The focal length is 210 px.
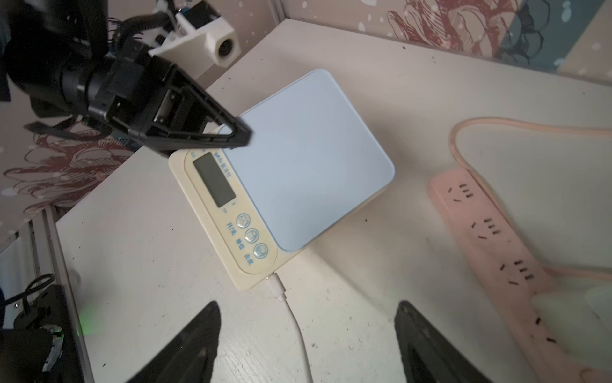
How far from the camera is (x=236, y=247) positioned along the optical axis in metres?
0.183

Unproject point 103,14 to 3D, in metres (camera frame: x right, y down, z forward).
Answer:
(-0.170, -0.136, 0.178)

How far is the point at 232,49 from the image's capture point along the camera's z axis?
23.3cm

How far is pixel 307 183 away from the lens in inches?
7.51

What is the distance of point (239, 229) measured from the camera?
0.186 meters

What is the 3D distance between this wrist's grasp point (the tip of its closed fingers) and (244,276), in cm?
10.1

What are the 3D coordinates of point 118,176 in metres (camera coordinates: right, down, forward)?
(-0.404, -0.026, 0.458)

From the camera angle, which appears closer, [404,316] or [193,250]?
[404,316]

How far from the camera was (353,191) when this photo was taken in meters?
0.190

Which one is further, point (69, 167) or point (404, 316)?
point (69, 167)

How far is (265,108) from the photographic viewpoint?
20.1cm

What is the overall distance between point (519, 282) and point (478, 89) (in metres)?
0.275

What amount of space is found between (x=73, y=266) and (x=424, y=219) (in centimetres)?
56.8

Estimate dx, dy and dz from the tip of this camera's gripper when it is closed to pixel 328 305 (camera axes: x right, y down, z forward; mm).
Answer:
(25, 76, 154)

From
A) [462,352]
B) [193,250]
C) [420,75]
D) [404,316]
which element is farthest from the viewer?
[420,75]

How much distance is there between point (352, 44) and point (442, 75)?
20.2 centimetres

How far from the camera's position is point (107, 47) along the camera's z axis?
187 millimetres

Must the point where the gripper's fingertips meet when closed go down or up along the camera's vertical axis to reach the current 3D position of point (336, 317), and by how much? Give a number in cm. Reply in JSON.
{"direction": "down", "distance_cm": 8.4}

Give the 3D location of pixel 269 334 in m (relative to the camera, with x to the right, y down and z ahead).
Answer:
(-0.044, 0.158, 0.251)

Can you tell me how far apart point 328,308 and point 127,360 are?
0.887 feet

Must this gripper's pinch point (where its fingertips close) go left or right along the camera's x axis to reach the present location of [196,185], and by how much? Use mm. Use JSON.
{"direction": "left", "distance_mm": 98}

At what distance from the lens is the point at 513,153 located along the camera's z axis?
0.278 m

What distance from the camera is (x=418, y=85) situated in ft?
1.217

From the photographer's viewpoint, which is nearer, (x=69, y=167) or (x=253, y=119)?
(x=253, y=119)

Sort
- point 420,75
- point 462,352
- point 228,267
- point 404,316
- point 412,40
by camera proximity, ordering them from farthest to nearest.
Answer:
point 412,40 > point 420,75 > point 462,352 > point 228,267 > point 404,316

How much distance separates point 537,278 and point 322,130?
0.231 meters

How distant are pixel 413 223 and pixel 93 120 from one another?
341 mm
